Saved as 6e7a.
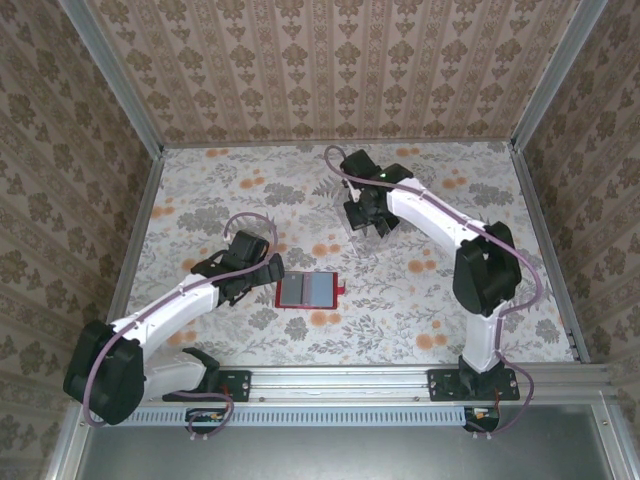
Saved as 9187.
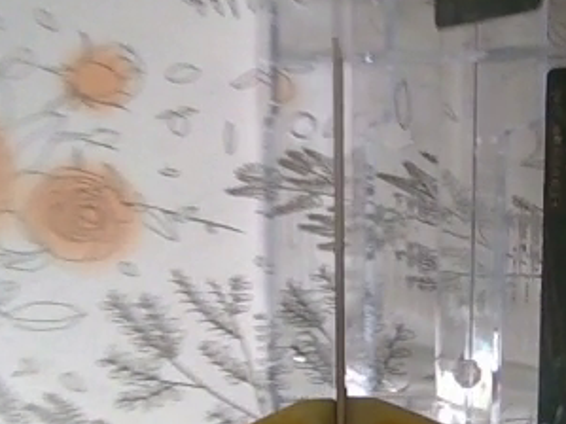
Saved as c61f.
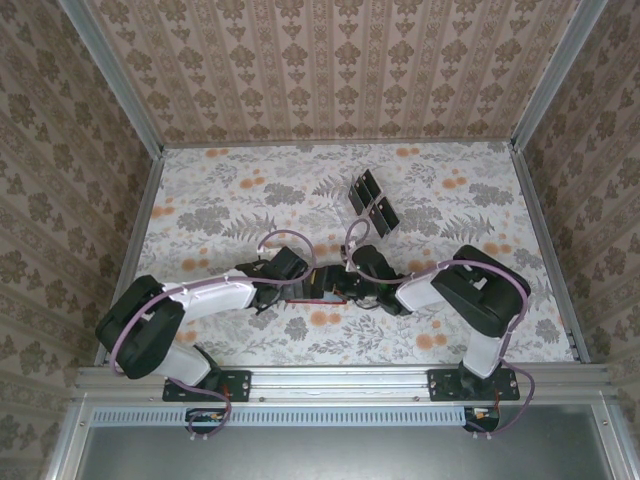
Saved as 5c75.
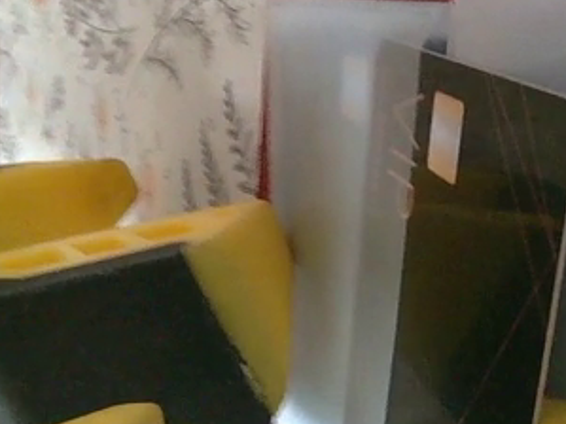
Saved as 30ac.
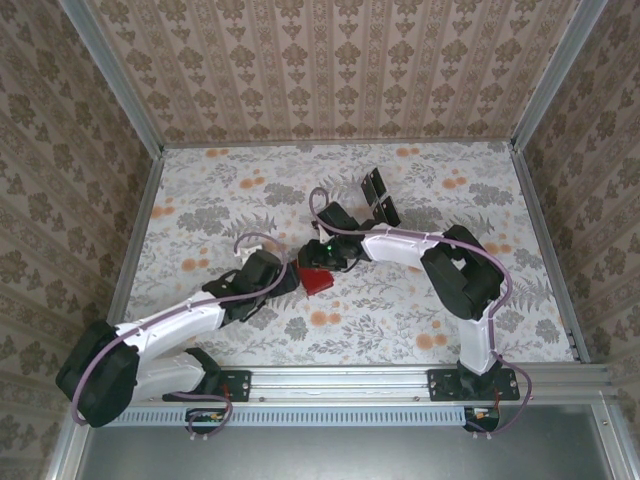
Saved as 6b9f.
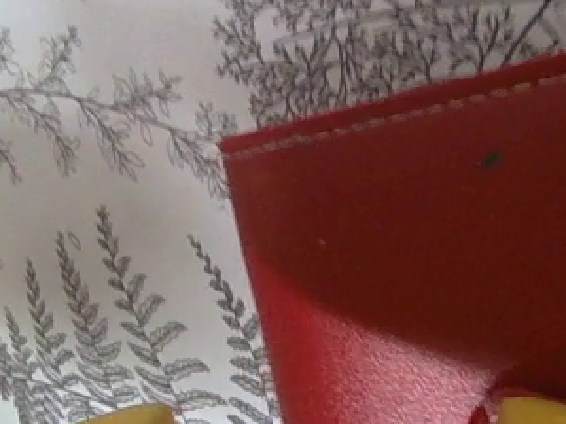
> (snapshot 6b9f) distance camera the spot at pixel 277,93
0.132 m
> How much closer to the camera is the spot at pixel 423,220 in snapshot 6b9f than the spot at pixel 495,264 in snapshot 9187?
0.114 m
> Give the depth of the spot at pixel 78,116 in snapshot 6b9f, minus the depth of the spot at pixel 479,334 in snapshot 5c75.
0.079 m
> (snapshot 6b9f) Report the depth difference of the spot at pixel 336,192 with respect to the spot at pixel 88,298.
-0.083 m
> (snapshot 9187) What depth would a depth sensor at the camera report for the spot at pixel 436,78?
0.199 m
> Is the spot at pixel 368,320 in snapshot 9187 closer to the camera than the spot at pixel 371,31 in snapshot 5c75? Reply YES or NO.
NO
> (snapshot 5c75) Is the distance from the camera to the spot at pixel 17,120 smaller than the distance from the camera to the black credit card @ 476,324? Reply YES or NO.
NO
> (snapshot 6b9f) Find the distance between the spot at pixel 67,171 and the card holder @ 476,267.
0.115 m
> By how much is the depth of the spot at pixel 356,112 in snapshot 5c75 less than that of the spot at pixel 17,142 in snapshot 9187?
0.080 m
